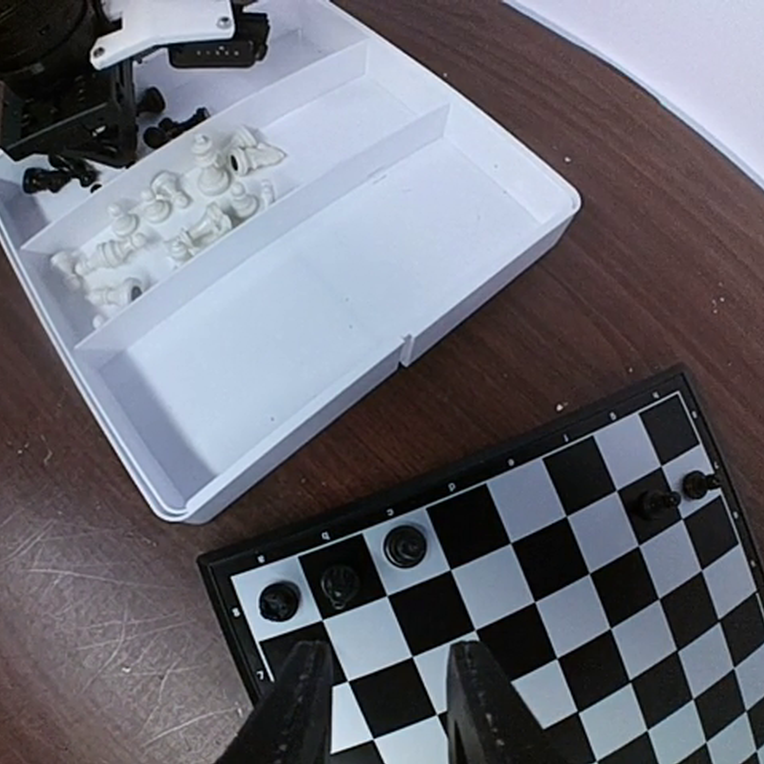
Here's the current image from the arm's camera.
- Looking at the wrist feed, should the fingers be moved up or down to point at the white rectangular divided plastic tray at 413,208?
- up
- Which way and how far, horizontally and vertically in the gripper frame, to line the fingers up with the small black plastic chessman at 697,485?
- right 16.6 cm and down 6.5 cm
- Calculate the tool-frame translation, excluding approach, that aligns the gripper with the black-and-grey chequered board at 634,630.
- right 12.5 cm and down 12.3 cm
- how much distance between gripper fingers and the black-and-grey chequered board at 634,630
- 20.2 cm
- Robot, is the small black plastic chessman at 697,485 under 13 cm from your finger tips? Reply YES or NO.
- NO
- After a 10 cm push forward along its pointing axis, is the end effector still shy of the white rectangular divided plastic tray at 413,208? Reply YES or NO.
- YES
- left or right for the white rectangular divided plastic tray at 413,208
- right
